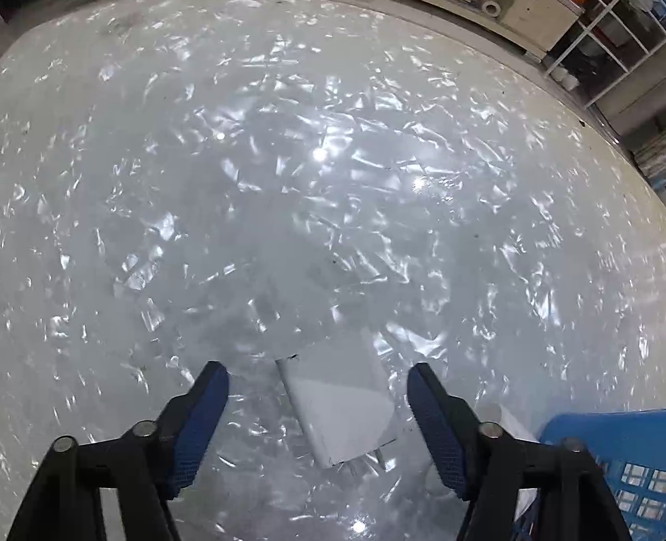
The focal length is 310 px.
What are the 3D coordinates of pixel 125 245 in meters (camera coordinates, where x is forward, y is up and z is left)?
(0.129, 0.014, 0.103)

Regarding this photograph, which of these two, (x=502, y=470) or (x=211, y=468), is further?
(x=211, y=468)

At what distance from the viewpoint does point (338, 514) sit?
11.7 cm

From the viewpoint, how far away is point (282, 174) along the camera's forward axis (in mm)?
150

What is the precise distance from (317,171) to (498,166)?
12.2cm

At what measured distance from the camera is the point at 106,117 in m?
0.14

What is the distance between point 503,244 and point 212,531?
0.22 meters

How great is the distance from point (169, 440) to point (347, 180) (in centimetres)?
13.8

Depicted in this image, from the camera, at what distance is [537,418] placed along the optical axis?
0.475 ft

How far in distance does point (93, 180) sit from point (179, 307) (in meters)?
0.10

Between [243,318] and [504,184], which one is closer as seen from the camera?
[243,318]

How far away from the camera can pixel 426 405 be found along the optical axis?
92 millimetres

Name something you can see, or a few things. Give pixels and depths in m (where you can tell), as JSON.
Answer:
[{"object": "blue basket", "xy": [647, 466]}, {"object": "white charger block", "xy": [344, 406], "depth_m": 0.106}, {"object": "shimmery pearl-patterned tabletop", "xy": [279, 179], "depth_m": 0.149}]

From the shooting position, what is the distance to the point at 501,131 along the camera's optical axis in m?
0.19

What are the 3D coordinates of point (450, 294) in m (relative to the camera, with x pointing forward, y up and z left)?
(0.151, -0.012, -0.060)

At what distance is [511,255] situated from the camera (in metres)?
0.16

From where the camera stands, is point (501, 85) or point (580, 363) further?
point (501, 85)

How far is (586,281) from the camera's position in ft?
0.57
